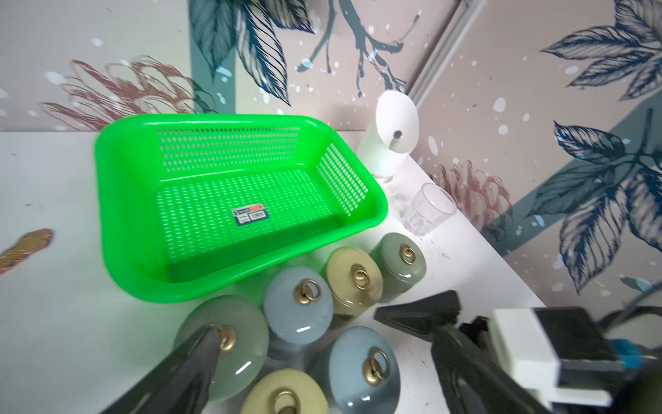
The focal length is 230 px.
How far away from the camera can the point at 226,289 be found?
0.32 m

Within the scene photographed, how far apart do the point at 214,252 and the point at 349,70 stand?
55.8cm

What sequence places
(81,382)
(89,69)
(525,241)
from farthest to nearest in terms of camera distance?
(525,241) > (89,69) > (81,382)

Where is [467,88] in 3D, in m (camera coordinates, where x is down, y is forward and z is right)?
(-0.310, 0.674, 0.408)

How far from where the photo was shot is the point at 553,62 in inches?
20.52

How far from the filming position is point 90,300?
0.26 metres

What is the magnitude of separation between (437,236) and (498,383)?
0.53m

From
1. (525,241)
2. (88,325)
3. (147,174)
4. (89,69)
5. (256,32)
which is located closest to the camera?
(88,325)

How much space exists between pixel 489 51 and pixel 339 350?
30.15 inches

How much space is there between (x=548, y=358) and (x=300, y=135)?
0.46 meters

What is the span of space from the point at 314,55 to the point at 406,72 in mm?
353

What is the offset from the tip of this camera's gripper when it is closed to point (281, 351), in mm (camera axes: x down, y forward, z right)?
(100, 155, -49)

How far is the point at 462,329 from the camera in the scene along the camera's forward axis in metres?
0.22

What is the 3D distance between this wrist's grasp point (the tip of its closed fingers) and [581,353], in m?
0.13

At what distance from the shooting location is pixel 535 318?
0.435 ft

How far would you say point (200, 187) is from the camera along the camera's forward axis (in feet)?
1.31

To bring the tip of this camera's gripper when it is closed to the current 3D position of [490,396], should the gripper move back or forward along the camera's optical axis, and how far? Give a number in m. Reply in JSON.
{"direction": "back", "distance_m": 0.029}

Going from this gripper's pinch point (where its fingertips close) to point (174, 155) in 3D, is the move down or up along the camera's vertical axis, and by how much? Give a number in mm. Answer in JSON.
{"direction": "up", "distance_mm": 121}

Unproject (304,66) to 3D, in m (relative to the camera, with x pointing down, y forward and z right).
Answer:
(-0.312, 0.570, -0.054)

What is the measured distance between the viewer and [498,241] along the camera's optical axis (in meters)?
0.67

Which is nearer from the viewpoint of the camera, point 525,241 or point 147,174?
point 147,174

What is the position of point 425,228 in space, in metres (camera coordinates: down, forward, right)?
(0.053, 0.506, 0.215)

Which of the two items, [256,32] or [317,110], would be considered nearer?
[256,32]

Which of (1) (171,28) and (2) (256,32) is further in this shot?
(2) (256,32)

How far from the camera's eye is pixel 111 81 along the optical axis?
0.40 meters

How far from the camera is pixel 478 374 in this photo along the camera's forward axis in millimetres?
71

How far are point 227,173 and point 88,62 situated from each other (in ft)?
0.86
